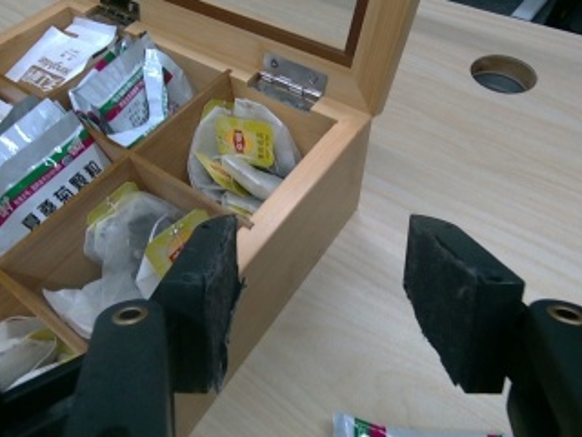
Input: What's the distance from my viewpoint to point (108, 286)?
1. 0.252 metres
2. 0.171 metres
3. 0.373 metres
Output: 2
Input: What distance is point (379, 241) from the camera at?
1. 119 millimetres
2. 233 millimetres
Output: 2
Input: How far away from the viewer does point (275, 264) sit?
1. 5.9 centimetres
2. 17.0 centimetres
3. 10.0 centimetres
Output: 2
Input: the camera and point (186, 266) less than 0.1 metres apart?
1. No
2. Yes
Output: 2
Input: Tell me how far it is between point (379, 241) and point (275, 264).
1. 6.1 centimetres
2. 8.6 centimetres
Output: 2
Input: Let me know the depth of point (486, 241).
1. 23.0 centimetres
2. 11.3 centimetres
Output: 1
